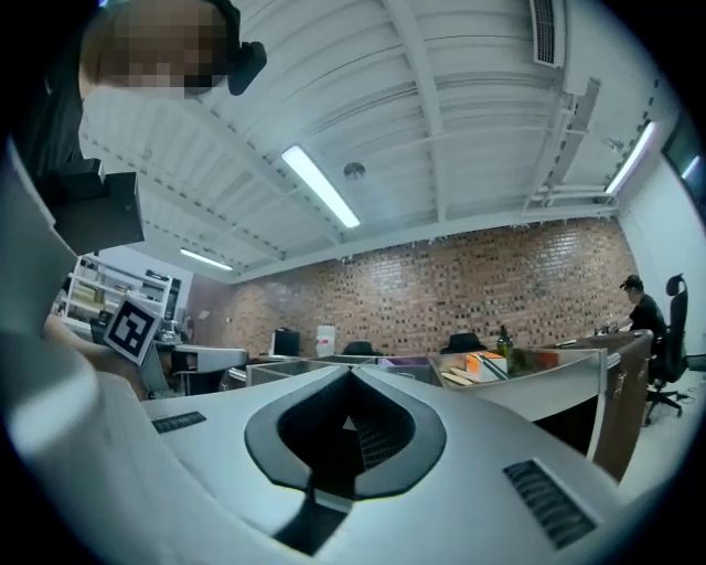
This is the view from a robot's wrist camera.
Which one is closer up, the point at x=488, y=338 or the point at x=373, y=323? Looks like the point at x=488, y=338.
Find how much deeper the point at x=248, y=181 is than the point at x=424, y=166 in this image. Depth difference is 1.3 ft.
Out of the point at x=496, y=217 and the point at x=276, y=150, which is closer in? It's the point at x=276, y=150.
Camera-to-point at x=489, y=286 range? About 7.2 ft from the camera.
